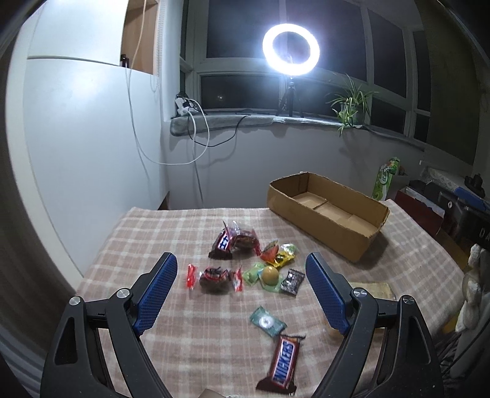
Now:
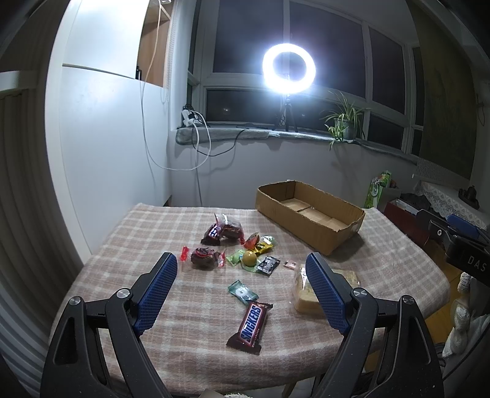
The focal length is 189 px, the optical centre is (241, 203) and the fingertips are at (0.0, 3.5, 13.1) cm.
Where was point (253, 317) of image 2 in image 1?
[286, 356]
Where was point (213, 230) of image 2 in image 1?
[223, 241]
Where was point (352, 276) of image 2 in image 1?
[386, 288]
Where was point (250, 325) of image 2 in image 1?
[283, 366]
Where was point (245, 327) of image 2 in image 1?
[278, 369]
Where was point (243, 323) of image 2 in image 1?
[274, 364]
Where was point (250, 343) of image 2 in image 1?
[283, 385]
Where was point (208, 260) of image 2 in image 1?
[222, 283]
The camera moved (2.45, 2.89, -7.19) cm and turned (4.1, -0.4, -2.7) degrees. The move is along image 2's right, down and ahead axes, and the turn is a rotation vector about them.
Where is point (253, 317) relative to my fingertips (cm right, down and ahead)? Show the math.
In image 1: (286, 356)
Lens distortion: too large to triangulate
Depth by eye ≈ 20.4 cm
Right of the camera ≈ 1.5 cm
Down from the camera ≈ 14.3 cm
From the fingertips = (right, down, depth) - fingertips = (1.5, 14.3, 20.4) - (0.0, 3.5, 13.1) = (1.5, 10.8, 7.3) cm
If I closed now, would that point be between the fingertips? no
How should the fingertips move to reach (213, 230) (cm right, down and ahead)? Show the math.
In image 1: (223, 241)
Lens distortion: small
Corrected for the turn = (223, 241) rotated by (-4.1, 0.4, 2.7) degrees = (222, 254)
Parallax in y = 254 - 230 = 24 px
Pixels from centre = 254 - 203 = 51 px
Depth = (focal length · move down - pixels from centre · move ahead) / parallax = (189 · 2.89 - 51 · (-7.19)) / 24 = (546.21 - (-366.69)) / 24 = 912.9 / 24 = 38.0 cm
Right of the camera = (x - centre x) · depth / focal length = (213 - 241) · 38.0 / 189 = -5.6 cm
Down from the camera = (y - centre y) · depth / focal length = (230 - 203) · 38.0 / 189 = 5.4 cm
From the fingertips = (right, down, depth) - fingertips = (-5.6, 5.4, 38.0) - (0.0, 3.5, 13.1) = (-5.6, 1.9, 24.9) cm
If I closed now, would that point be between the fingertips? no
